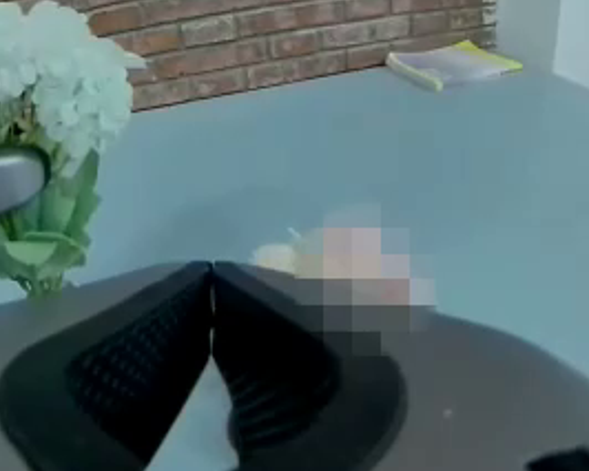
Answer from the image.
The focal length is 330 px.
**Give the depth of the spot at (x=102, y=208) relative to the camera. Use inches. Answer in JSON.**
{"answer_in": 16.1}

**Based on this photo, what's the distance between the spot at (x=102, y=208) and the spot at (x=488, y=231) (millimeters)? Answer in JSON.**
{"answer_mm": 464}

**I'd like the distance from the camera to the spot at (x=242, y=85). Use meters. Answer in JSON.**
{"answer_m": 0.660}

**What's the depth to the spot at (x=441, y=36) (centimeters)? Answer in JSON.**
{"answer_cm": 73.3}

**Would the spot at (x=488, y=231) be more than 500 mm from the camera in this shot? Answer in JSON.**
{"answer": false}

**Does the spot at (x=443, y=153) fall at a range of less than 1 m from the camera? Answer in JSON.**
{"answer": true}

